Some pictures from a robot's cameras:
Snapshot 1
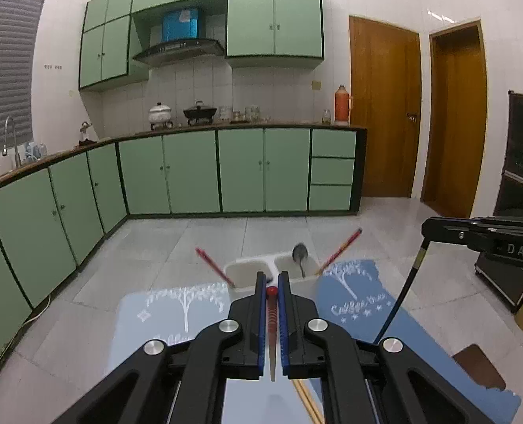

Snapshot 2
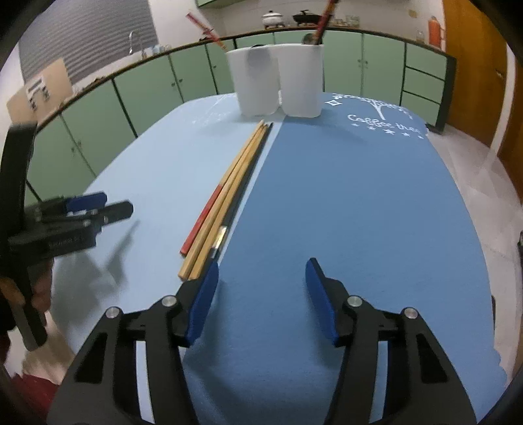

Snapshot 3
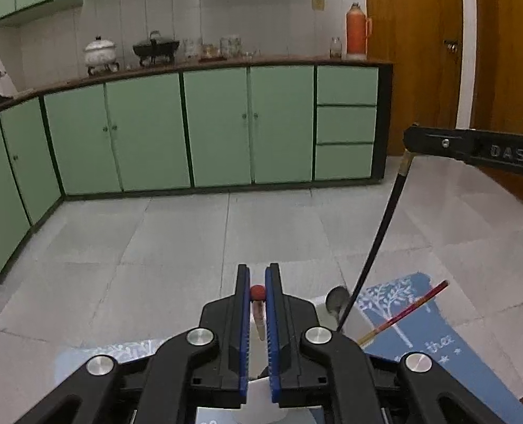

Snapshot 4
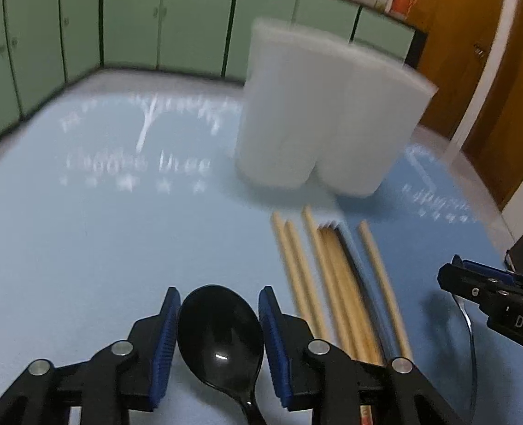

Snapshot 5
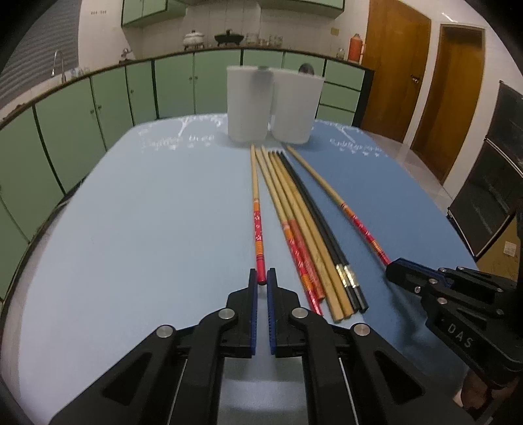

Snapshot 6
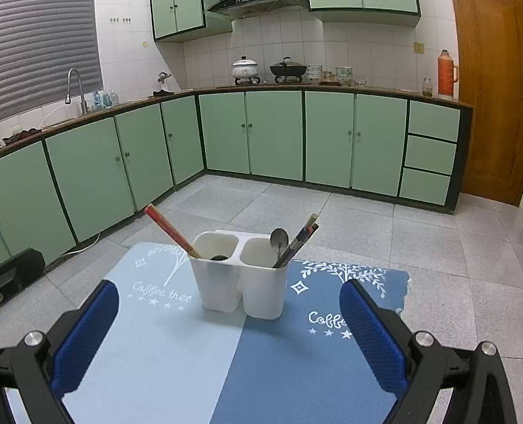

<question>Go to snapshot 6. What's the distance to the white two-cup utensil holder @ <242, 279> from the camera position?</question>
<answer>0.39 m</answer>
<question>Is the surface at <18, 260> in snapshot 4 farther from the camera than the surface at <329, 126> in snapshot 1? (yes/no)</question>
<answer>No</answer>
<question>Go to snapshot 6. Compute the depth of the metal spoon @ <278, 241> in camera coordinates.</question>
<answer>0.41 m</answer>
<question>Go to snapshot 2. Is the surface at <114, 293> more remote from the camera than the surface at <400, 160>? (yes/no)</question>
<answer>No</answer>
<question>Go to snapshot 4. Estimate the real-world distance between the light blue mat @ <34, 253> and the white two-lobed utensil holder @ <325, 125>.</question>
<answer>0.23 m</answer>
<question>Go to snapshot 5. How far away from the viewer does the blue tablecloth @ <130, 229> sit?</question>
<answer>0.17 m</answer>
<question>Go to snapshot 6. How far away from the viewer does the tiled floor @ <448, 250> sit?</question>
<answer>1.31 m</answer>
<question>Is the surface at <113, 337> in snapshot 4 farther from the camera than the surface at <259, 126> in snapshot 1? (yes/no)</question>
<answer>No</answer>
